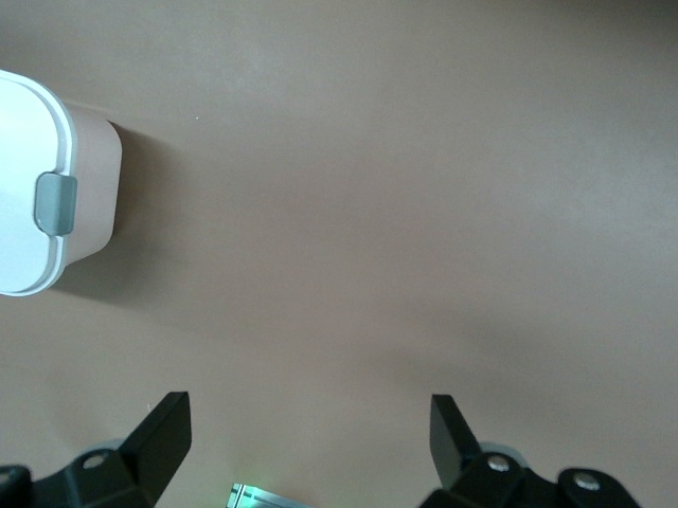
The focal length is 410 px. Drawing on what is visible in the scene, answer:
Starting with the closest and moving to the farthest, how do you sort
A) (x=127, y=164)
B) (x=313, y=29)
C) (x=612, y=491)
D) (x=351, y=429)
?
1. (x=612, y=491)
2. (x=313, y=29)
3. (x=127, y=164)
4. (x=351, y=429)

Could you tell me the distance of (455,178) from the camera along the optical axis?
547 mm

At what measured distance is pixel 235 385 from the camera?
0.630 metres

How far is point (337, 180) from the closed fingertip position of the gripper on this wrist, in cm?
42.6

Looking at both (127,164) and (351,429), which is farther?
(351,429)

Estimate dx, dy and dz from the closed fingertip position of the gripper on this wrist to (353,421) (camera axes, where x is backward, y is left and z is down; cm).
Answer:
(-46.5, -2.9, 19.6)

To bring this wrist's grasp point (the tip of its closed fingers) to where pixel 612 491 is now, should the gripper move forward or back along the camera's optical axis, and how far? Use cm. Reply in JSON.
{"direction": "back", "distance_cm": 7.0}

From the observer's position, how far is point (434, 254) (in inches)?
22.41

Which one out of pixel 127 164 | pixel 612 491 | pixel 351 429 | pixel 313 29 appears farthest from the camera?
pixel 351 429

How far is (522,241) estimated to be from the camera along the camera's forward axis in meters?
0.558

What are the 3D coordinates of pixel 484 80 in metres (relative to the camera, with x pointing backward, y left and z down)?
(-0.521, -0.183, -0.224)

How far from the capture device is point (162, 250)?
59.4 centimetres

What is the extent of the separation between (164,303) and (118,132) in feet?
0.820

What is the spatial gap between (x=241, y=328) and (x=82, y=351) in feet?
0.856

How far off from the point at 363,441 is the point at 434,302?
25.0cm

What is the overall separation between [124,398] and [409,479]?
470 millimetres

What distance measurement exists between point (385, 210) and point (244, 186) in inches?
7.76

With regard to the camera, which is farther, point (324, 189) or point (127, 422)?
point (127, 422)

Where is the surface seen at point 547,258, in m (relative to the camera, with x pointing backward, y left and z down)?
(-0.560, -0.282, 0.004)

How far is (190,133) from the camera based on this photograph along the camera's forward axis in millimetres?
558

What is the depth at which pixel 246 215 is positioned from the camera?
0.576m

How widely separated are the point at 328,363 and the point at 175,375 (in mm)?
241

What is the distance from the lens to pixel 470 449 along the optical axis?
11.3cm

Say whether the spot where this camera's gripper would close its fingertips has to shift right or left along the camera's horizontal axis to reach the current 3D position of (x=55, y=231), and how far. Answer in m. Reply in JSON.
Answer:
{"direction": "left", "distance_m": 0.293}

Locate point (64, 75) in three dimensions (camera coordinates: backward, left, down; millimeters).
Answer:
(-552, 378, -245)

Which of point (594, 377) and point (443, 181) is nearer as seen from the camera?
point (443, 181)

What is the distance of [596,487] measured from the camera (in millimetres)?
94
